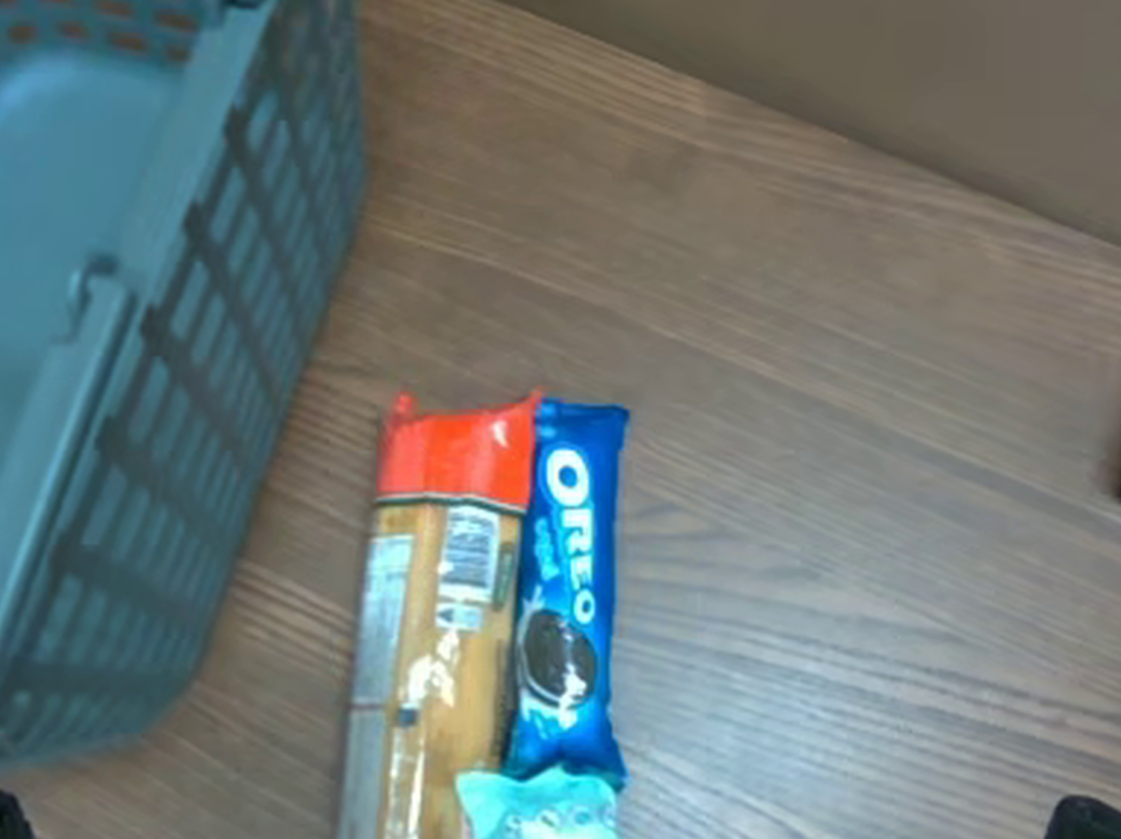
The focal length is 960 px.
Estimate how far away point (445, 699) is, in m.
0.44
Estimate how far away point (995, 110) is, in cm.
50.8
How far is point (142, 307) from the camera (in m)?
0.25
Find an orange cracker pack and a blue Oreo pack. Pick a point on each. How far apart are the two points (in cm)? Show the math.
Orange cracker pack: pixel (431, 713), depth: about 43.2 cm
Blue Oreo pack: pixel (566, 566), depth: about 46.4 cm
Difference across the image: about 9.0 cm
Depth difference = 46.4 - 43.2 = 3.2 cm
Total distance = sqrt(difference across the image^2 + depth difference^2) = sqrt(9.0^2 + 3.2^2) = 9.6 cm
